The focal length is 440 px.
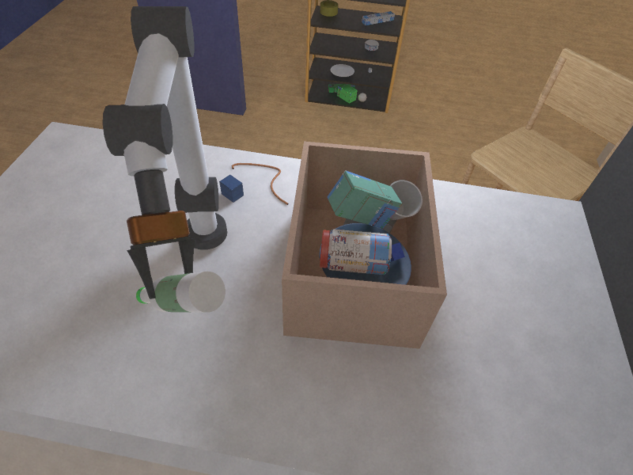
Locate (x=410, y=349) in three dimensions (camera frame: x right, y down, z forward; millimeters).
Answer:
(205, 244, 959)

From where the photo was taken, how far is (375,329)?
2.994ft

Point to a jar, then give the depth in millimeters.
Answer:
(356,252), 851 millimeters

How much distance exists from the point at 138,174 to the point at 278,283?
0.453 metres

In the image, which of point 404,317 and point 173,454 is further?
point 404,317

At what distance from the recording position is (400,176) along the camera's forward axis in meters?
1.097

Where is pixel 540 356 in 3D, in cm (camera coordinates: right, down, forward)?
(49.0, 26.1, 96.2)

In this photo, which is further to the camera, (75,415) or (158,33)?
(75,415)

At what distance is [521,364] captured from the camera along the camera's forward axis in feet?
3.112

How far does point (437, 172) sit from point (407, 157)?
161.9cm

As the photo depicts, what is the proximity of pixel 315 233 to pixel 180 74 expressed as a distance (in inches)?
20.48

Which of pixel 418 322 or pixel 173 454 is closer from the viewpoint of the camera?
pixel 173 454

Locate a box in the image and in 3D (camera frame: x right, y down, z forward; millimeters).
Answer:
[363, 200], at (96, -75, 898)

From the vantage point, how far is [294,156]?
8.573 feet

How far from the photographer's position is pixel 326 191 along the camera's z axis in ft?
3.799

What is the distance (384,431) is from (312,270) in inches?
15.75

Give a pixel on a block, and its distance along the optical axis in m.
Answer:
(396, 252), 0.935 m

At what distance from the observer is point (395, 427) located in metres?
0.854

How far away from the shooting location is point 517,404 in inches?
35.12

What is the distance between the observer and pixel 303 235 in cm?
114.9

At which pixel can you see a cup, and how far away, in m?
(407, 199), 1.049 m
